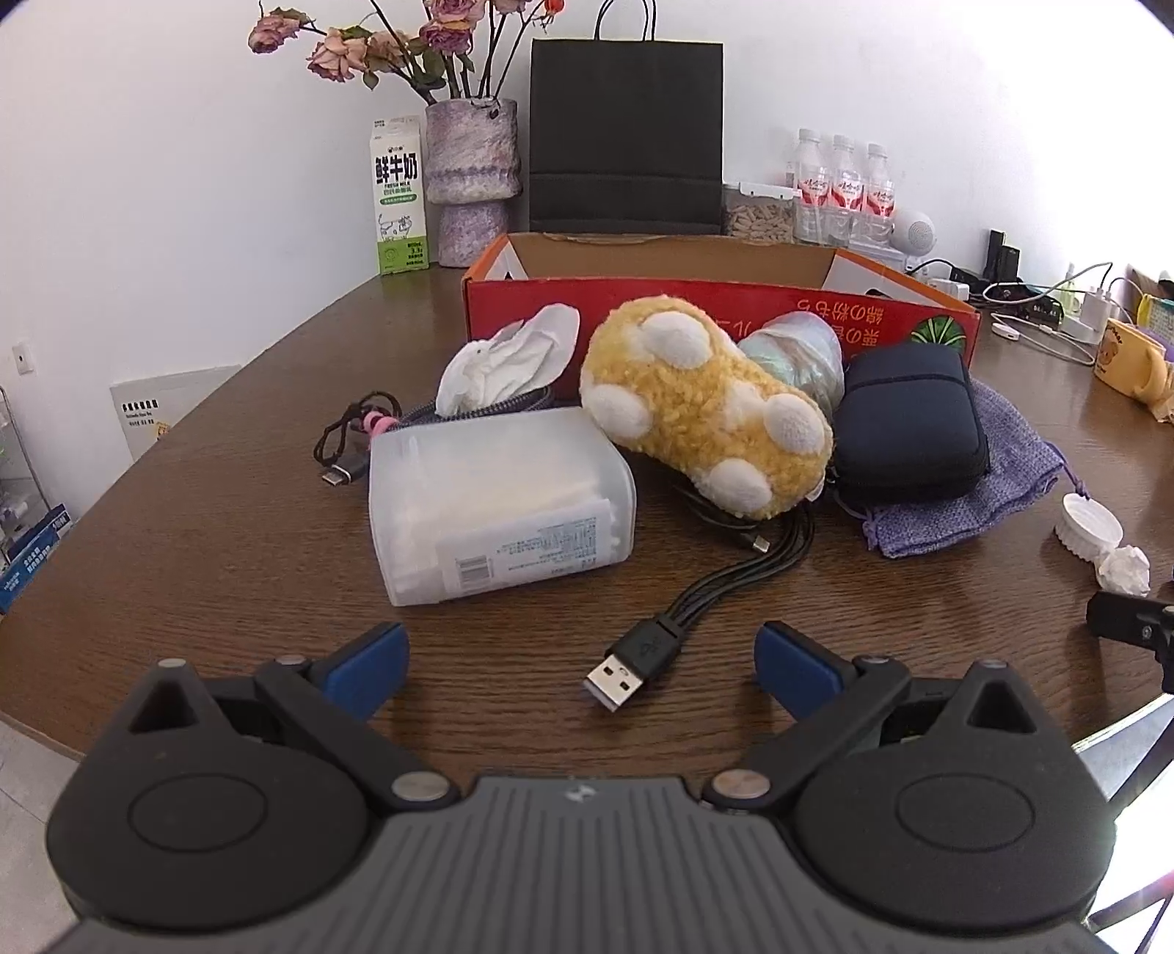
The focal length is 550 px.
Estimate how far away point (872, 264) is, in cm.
40.8
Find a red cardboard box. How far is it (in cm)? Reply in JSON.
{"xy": [768, 289], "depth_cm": 27.0}
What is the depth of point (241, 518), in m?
0.219
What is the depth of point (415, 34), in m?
0.527
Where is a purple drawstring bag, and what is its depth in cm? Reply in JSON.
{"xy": [1029, 465], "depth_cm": 16.8}
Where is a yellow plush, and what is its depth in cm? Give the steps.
Location: (666, 382)
Endpoints: (598, 328), (805, 496)
Span in the image = √((805 − 598)² + (496 − 328)²) = 267 px
Actual span ≈ 9.7 cm
Depth = focal length × actual span ÷ span in the image = 550 × 9.7 ÷ 267 = 20.0 cm
